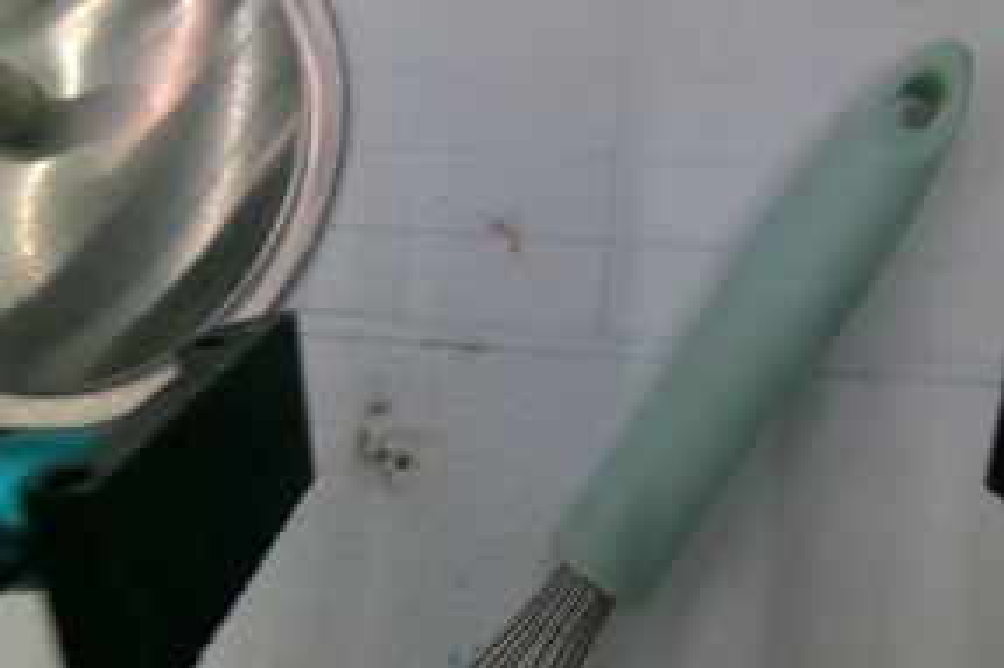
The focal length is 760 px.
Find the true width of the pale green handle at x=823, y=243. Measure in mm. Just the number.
22
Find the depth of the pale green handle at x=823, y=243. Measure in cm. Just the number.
14.1
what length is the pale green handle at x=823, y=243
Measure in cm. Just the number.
12.5
